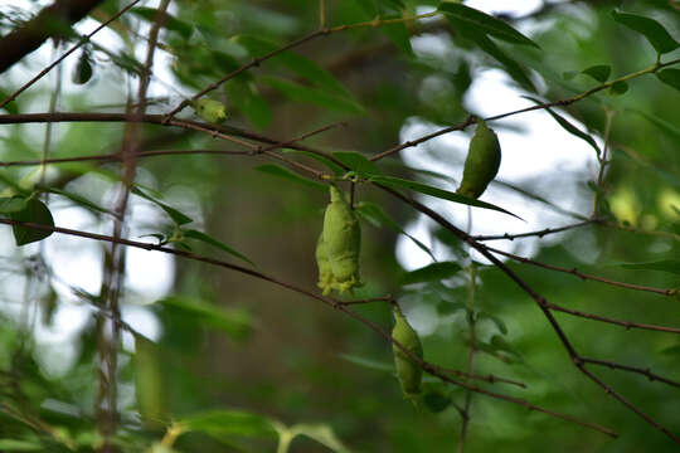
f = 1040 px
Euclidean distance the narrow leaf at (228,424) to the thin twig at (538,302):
197 mm
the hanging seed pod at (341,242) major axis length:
57 mm
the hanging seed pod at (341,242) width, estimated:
20 mm
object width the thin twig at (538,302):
4 mm
